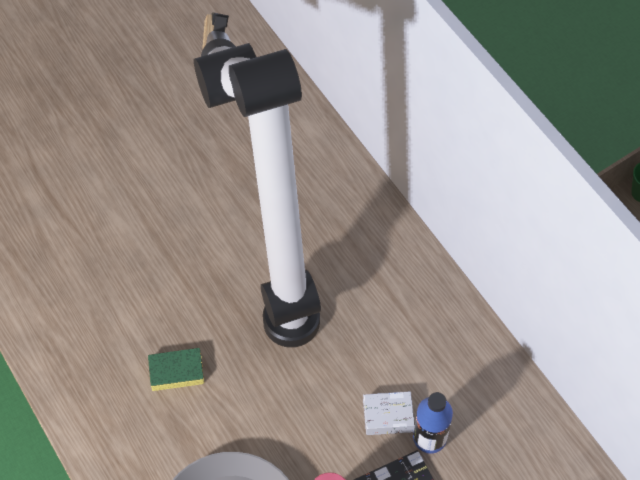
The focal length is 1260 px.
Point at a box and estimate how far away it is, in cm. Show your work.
Location: (388, 413)
Endpoints: (364, 414), (412, 411)
Size in pixels = sqrt((412 - 364)^2 + (414 - 411)^2) = 48 px
True size ≈ 8.3 cm
Depth = focal length * true size / size in pixels = 1260 * 8.3 / 48 = 217.9 cm
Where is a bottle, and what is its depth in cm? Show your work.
Location: (432, 423)
Endpoints: (416, 419), (449, 425)
Size in pixels = sqrt((449 - 416)^2 + (425 - 419)^2) = 34 px
True size ≈ 5.4 cm
Depth = focal length * true size / size in pixels = 1260 * 5.4 / 34 = 200.1 cm
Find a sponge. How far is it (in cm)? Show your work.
Location: (175, 369)
Endpoints: (149, 373), (201, 365)
Size in pixels = sqrt((201 - 149)^2 + (373 - 365)^2) = 53 px
True size ≈ 9.3 cm
Depth = focal length * true size / size in pixels = 1260 * 9.3 / 53 = 221.1 cm
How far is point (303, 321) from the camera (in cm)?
224.2
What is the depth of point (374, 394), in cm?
218.7
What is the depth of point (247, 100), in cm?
177.5
